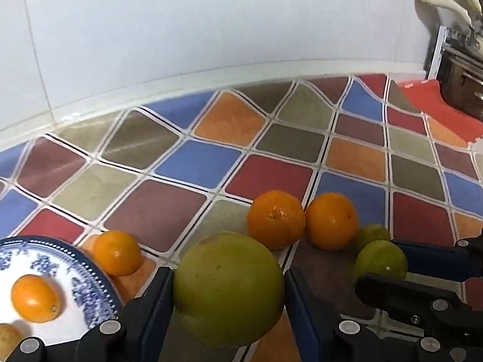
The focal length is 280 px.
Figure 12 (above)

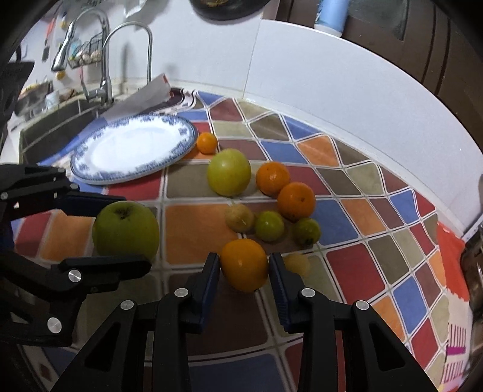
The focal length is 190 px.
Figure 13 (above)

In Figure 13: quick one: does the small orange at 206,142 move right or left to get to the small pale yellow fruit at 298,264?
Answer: right
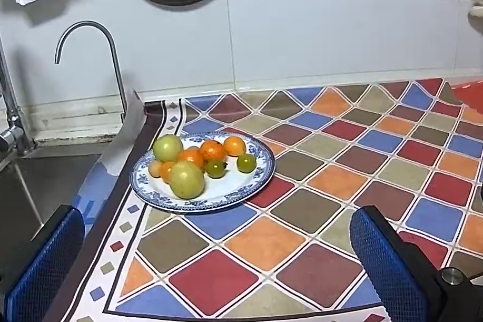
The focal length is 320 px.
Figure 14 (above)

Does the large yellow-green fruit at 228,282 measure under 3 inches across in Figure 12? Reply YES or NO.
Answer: YES
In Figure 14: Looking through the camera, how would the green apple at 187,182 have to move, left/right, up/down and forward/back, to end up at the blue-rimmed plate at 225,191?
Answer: right 2.0 inches / down 0.7 inches / forward 0.8 inches
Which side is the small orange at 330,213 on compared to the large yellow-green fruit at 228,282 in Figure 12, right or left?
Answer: right
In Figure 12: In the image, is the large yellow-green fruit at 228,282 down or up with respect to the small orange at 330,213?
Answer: down
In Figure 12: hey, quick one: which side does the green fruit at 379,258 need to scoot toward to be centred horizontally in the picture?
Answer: left
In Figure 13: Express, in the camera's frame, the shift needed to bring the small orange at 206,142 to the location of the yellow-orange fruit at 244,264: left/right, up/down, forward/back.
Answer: right 2.1 inches / down 5.0 inches / back 5.4 inches
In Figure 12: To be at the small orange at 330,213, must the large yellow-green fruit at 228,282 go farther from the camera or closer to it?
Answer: farther
